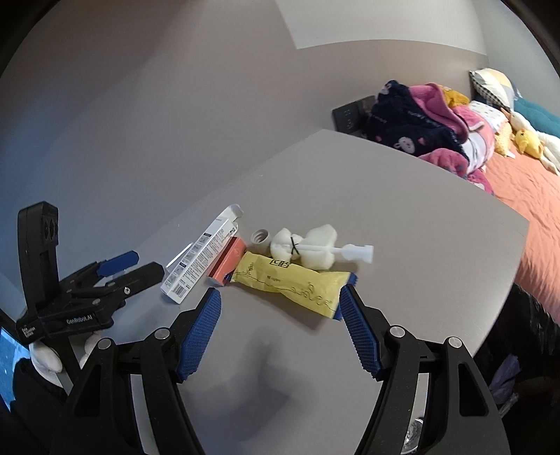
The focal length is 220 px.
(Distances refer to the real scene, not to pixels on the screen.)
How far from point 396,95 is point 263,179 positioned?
0.390 meters

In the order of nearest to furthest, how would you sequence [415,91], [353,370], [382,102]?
[353,370] < [415,91] < [382,102]

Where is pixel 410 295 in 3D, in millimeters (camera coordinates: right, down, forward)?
(123, 56, 171)

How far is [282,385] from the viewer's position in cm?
15.7

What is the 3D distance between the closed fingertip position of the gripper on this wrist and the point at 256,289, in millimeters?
116

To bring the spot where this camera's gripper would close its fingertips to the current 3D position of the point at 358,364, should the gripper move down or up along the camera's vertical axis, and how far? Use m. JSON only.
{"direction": "down", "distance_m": 0.072}

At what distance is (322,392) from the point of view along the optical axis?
142 mm

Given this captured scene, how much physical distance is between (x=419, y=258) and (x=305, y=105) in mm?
418

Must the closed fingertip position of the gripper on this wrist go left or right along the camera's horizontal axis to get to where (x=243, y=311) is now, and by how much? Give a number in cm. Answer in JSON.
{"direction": "left", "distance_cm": 4.2}

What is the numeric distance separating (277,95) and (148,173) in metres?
0.313

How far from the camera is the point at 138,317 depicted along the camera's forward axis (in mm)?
269

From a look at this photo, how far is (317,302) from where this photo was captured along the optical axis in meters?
0.175

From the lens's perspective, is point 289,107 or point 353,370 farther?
point 289,107

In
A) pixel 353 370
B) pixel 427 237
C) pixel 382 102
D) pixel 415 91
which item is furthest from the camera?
pixel 382 102

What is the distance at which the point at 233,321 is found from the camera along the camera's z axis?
219 mm

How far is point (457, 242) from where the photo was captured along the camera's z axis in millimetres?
181

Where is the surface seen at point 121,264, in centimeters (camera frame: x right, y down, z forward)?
(-19.4, 3.5, 20.8)

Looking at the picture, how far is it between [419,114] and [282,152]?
13.50 inches

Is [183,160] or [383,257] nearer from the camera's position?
[383,257]

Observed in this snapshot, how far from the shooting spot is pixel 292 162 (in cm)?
41.3

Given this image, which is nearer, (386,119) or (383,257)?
(383,257)

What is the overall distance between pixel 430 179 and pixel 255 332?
315 mm

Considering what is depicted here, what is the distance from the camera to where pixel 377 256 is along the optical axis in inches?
8.41

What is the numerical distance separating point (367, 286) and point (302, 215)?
139mm

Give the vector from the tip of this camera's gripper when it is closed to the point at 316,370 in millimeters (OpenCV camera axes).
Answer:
(30, 80, 29)

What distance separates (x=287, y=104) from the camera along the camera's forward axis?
1.361 feet

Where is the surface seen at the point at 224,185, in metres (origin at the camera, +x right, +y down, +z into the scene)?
(-0.121, -0.109, 0.444)
